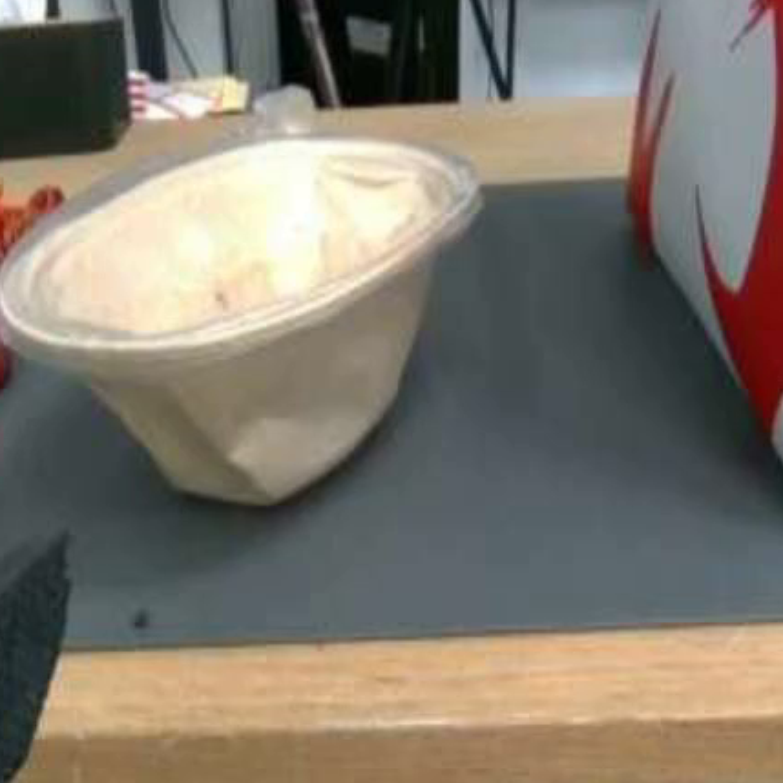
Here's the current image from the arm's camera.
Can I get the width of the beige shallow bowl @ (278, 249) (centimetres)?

12.9 centimetres

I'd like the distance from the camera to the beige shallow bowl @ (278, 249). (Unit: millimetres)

387 millimetres

